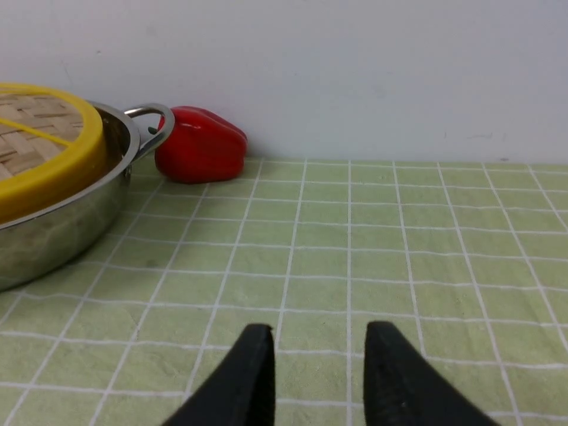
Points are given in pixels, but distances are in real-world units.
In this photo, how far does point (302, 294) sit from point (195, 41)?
0.291m

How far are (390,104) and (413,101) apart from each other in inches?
0.91

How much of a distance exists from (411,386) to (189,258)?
37.0cm

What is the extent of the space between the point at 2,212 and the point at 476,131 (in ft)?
1.482

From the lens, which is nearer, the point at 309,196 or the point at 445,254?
the point at 445,254

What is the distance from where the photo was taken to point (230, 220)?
1.615 feet

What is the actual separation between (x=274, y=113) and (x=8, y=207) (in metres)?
0.289

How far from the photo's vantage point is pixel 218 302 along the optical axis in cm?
39.4

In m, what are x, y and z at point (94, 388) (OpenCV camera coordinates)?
(-0.114, 0.106, 0.328)

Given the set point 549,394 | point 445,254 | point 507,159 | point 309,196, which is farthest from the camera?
point 507,159

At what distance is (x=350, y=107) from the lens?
0.567 meters

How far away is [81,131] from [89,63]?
0.151m

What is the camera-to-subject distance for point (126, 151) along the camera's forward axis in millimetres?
446

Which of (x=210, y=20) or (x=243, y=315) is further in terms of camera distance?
(x=210, y=20)

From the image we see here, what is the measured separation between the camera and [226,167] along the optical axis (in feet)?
1.787

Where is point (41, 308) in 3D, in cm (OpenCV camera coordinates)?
(-17.3, 6.8, 39.1)

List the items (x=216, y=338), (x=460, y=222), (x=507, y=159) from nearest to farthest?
1. (x=216, y=338)
2. (x=460, y=222)
3. (x=507, y=159)

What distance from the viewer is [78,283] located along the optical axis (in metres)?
0.415

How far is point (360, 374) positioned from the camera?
0.332 metres

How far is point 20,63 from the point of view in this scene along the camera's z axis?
569 millimetres

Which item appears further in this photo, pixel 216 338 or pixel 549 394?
pixel 216 338

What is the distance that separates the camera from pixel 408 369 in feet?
0.301

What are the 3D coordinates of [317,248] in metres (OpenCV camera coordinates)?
(0.028, 0.030, 0.450)
